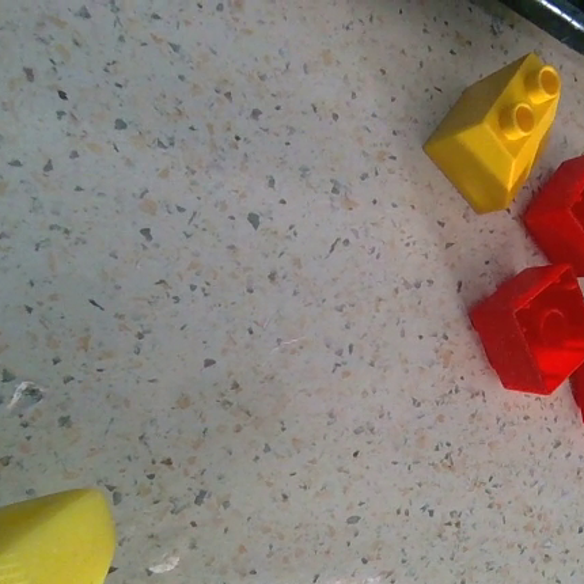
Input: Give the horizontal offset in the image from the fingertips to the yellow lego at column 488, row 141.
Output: right 3.2 centimetres
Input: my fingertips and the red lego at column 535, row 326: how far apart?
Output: 9.7 centimetres
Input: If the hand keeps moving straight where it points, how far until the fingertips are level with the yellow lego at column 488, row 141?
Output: 9.2 centimetres
